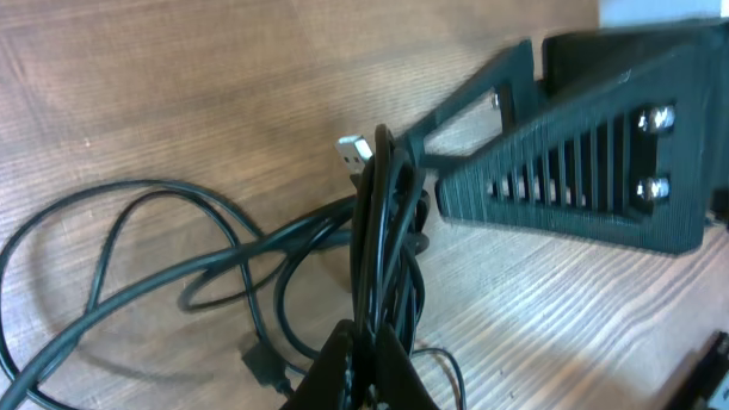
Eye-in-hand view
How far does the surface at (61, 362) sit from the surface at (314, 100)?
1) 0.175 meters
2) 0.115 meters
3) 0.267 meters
1) 0.175 meters
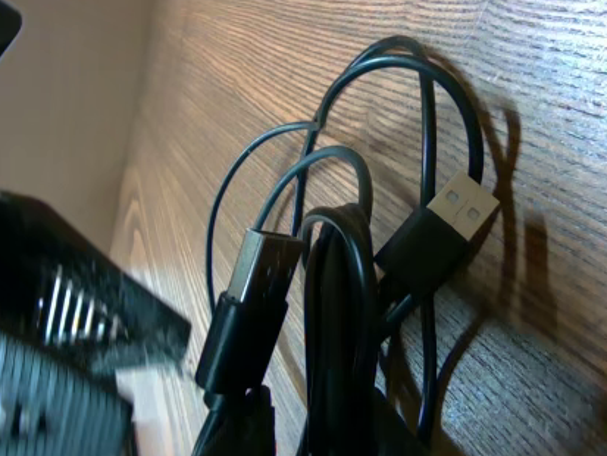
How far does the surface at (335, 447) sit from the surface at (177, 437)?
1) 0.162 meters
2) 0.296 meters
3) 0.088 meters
2) 0.296 meters
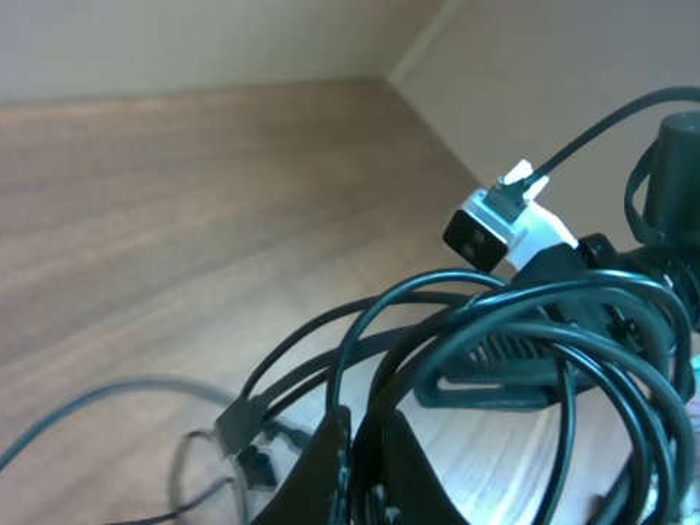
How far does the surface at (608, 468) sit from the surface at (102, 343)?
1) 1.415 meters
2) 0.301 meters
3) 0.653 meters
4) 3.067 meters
3) 0.653 meters
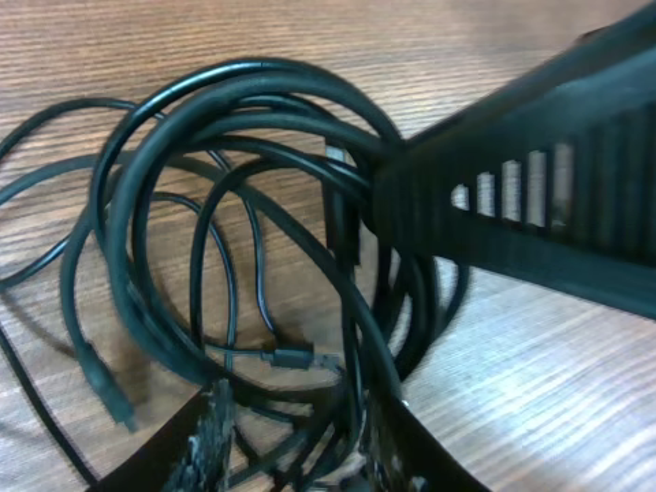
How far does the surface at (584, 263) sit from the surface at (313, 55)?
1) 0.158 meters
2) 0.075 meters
1) 0.158 meters
